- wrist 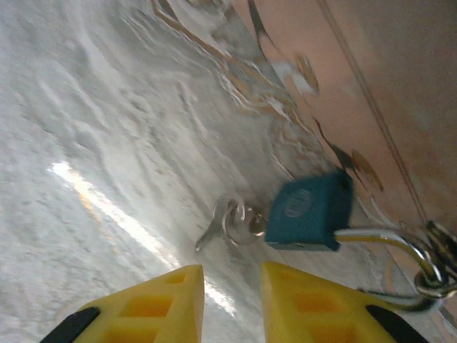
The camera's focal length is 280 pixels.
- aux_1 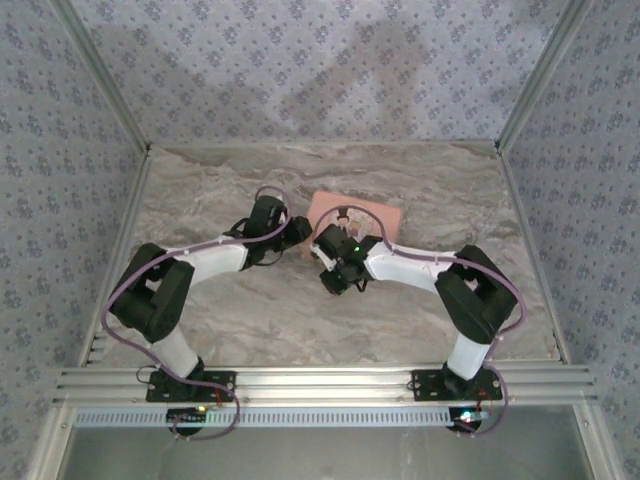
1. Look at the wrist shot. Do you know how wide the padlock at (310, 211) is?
29 mm
